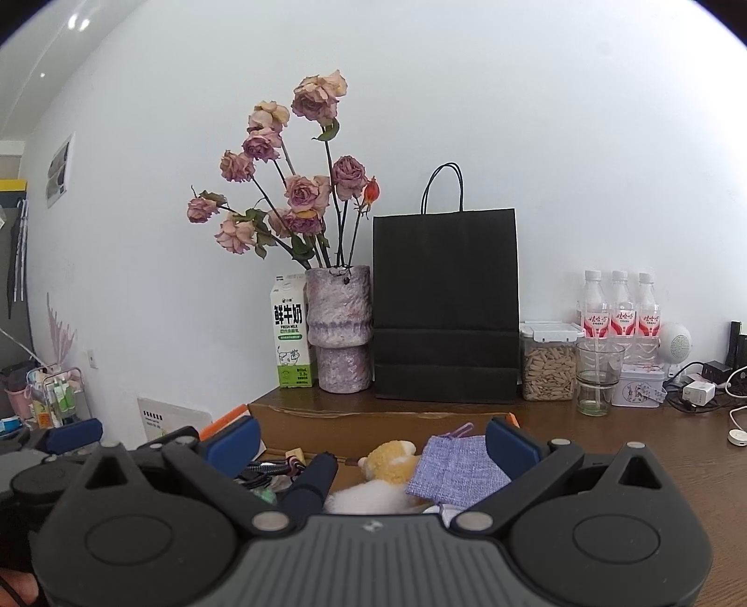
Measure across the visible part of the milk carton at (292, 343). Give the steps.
Physical size ≈ 23.2 cm
Endpoints: (286, 275), (297, 386)
Size in pixels = sqrt((297 - 286)^2 + (386 - 275)^2) = 112 px
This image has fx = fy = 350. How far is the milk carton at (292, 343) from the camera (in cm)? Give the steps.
Distance = focal length * physical size / size in pixels = 350 * 23.2 / 112 = 72.5 cm
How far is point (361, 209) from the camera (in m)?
0.473
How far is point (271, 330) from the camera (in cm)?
82.2
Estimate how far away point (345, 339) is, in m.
0.634
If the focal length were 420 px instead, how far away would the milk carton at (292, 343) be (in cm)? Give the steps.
Distance = focal length * physical size / size in pixels = 420 * 23.2 / 112 = 87.0 cm
